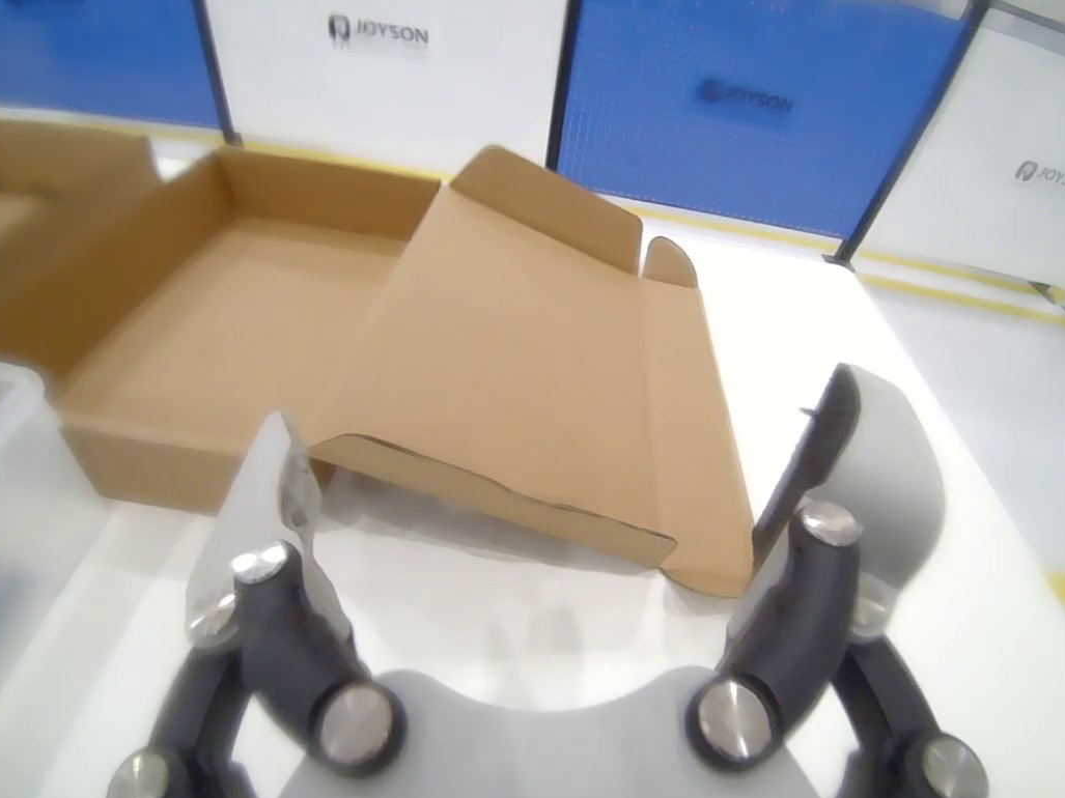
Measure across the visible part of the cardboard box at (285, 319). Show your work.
Actual size ≈ 48.3 cm
Endpoints: (34, 279), (720, 389)
Size in the image = √((720 − 34)² + (389 − 279)²) = 695 px
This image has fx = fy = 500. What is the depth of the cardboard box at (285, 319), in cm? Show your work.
Distance from the camera = focal length × actual size ÷ size in the image = 500 × 48.3 ÷ 695 = 34.7 cm
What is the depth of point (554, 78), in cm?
202.8
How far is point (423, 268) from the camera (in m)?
0.36
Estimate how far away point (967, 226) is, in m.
2.35
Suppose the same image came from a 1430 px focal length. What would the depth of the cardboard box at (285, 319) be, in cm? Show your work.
Distance from the camera = focal length × actual size ÷ size in the image = 1430 × 48.3 ÷ 695 = 99.4 cm
